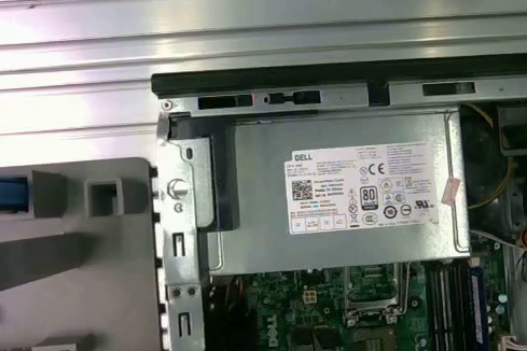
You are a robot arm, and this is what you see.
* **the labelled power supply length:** 6 inches.
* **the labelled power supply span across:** 3 inches.
